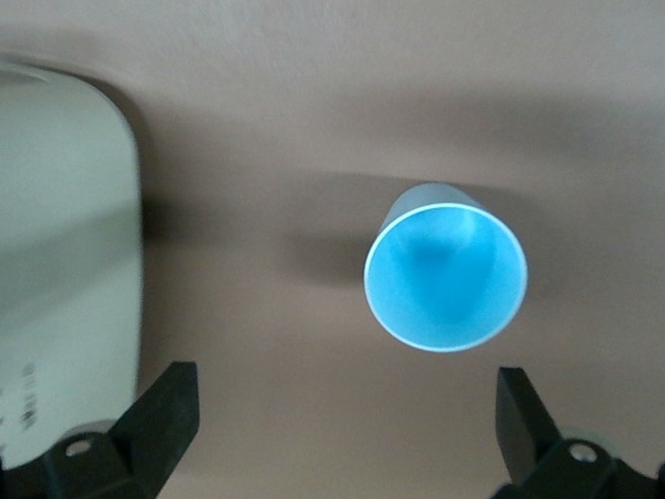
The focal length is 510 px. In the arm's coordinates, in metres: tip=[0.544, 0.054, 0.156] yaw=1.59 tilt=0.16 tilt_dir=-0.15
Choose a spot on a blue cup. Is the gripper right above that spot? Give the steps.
Blue cup: at (447, 265)
Spot straight below the gripper: (369, 238)
Error right in the image: about 0.049 m
Error up in the image: about -0.018 m
Image right, in the arm's axes = (cos(yaw), sin(yaw)) = (cos(1.59), sin(1.59)) = (-0.019, 1.000)
Image up, in the arm's axes = (-sin(yaw), cos(yaw)) = (-1.000, -0.019)
Move = error right * image right + error up * image up = 0.049 * (-0.019, 1.000) + (-0.018) * (-1.000, -0.019) = (0.017, 0.049) m
Target = tip + move = (0.544, 0.054) + (0.017, 0.049) = (0.561, 0.103) m
Distance to move = sqrt(0.017^2 + 0.049^2) = 0.052 m
Lined up (within 0.02 m)? 0.052 >= 0.02, so no
